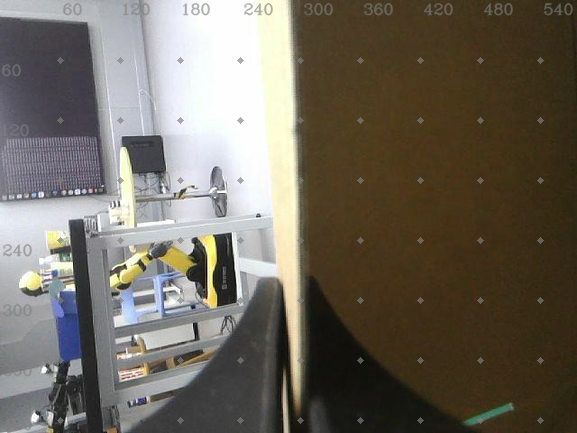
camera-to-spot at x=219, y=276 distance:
11.1 ft
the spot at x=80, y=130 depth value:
16.7 ft
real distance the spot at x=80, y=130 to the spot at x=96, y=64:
2.6 ft
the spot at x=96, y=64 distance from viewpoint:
16.9 ft
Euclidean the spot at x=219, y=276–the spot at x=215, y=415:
11.1 ft
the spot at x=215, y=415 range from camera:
0.2 ft
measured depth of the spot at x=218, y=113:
10.9 ft
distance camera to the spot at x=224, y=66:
10.2 ft
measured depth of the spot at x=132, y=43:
17.4 ft
